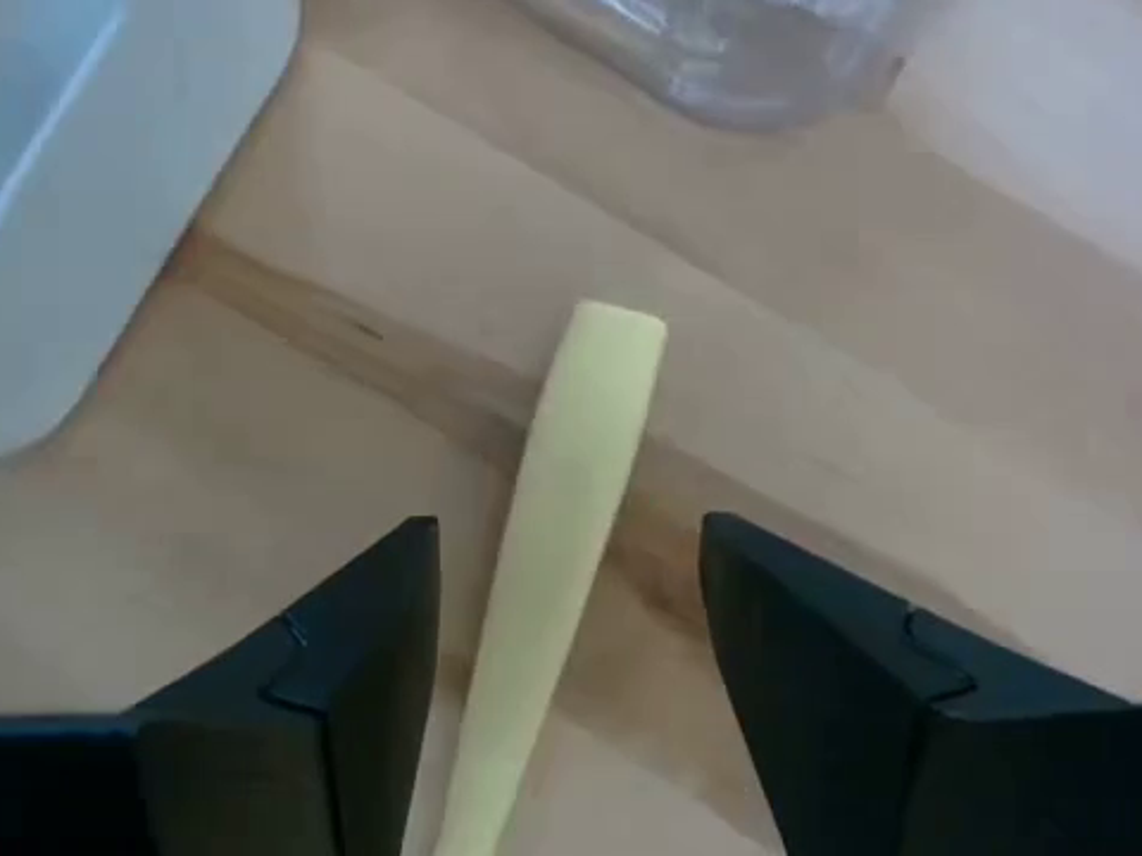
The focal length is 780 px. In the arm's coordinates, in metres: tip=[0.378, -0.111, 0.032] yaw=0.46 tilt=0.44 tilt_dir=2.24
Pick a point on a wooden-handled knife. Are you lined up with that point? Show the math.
Wooden-handled knife: pixel (553, 548)
Going straight down, the gripper lands at: (589, 538)
Error right in the image ≈ -0.007 m
Error up in the image ≈ -0.002 m
Image right, in the arm's axes = (cos(yaw), sin(yaw)) = (cos(0.46), sin(0.46)) = (0.896, 0.444)
Image up, in the arm's axes = (-sin(yaw), cos(yaw)) = (-0.444, 0.896)
Move = error right × image right + error up × image up = -0.007 × (0.896, 0.444) + (-0.002) × (-0.444, 0.896) = (-0.005, -0.005) m
Goal = tip + move = (0.378, -0.111) + (-0.005, -0.005) = (0.373, -0.116) m
Length of the move = √((-0.005)² + (-0.005)²) = 0.007 m
Lined up (within 0.02 m)? 0.007 < 0.02, so yes
